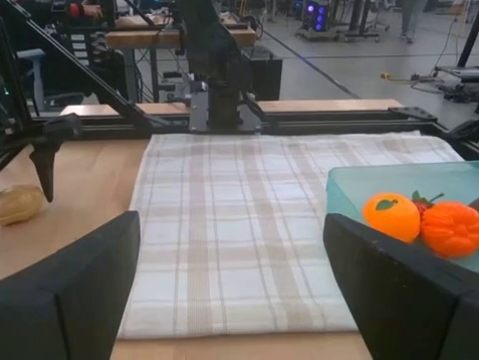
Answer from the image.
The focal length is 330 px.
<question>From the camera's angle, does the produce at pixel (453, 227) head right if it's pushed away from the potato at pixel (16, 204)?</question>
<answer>Yes.</answer>
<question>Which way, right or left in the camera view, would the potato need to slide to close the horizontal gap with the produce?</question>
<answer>Right.</answer>
